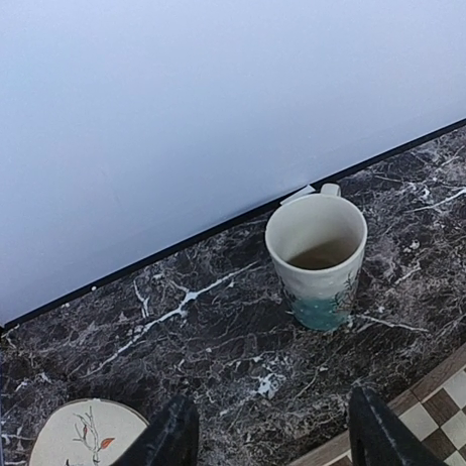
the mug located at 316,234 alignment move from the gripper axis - 4.9 centimeters right / 7.0 centimeters down
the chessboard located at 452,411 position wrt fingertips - 17.8 centimeters right / 18.6 centimeters down / 11.1 centimeters forward
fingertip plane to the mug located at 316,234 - 26.6 centimeters
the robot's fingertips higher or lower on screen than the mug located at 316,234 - lower
